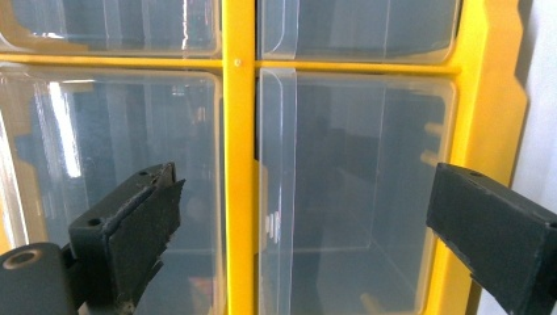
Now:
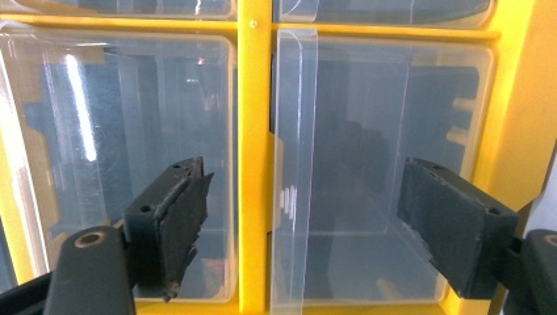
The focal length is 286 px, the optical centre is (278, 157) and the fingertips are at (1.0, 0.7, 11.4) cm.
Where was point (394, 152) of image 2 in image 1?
[374, 171]
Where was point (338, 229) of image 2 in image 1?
[322, 247]
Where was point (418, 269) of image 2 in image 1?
[399, 283]
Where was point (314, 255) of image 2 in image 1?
[300, 273]
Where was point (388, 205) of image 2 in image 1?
[371, 220]
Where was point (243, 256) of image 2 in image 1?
[231, 276]
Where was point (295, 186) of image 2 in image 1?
[279, 209]
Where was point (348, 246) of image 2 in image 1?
[333, 262]
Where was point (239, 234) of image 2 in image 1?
[227, 254]
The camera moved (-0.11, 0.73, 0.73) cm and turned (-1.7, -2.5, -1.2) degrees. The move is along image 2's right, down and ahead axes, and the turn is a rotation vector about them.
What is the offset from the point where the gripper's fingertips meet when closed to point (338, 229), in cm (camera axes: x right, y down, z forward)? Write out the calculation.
Match in image 1: (322, 247)
Lens distortion: small, but the point shifts too little to triangulate reliably
Estimated depth ≈ 13.0 cm
Right of the camera = (x - centre x) * depth / focal length = (338 - 278) * 13.0 / 286 = 2.7 cm
Down from the camera = (y - centre y) * depth / focal length = (229 - 157) * 13.0 / 286 = 3.3 cm
From the fingertips = (right, down, depth) - fingertips = (2.7, 3.3, 13.0) - (1.0, 0.7, 11.4) = (1.7, 2.6, 1.6) cm
Is that point where the fingertips would close? no
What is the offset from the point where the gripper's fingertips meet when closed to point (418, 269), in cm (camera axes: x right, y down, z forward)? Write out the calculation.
Match in image 1: (399, 283)
Lens distortion: small
Without the rotation = (399, 283) rotated by (1.7, 2.5, 1.2) degrees = (410, 278)
Disparity in y = 278 - 269 = 9 px, too small to triangulate
Estimated depth ≈ 13.1 cm
Right of the camera = (x - centre x) * depth / focal length = (418 - 278) * 13.1 / 286 = 6.4 cm
Down from the camera = (y - centre y) * depth / focal length = (269 - 157) * 13.1 / 286 = 5.1 cm
From the fingertips = (right, down, depth) - fingertips = (6.4, 5.1, 13.1) - (1.0, 0.7, 11.4) = (5.4, 4.4, 1.7) cm
Is that point where the fingertips would close? no
